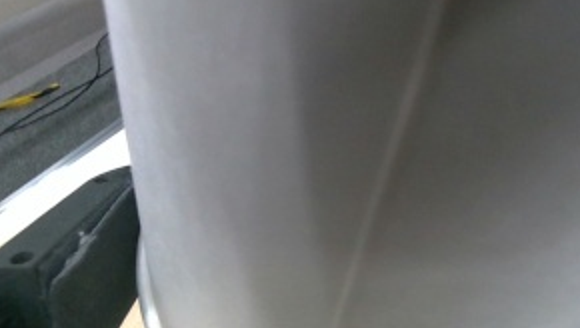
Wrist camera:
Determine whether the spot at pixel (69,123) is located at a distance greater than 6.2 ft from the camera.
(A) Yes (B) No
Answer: B
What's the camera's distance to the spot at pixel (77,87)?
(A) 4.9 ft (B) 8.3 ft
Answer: A
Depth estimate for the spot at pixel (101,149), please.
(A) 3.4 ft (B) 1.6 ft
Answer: B
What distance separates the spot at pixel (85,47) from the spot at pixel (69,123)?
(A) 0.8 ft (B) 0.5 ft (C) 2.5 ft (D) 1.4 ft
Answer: D
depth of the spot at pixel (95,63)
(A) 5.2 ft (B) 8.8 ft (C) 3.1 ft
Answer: A
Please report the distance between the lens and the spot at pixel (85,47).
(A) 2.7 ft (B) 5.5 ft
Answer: B
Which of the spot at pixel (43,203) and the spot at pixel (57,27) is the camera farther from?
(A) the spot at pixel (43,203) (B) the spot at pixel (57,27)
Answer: B
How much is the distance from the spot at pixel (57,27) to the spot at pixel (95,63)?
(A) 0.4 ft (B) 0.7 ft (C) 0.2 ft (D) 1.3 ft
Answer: B
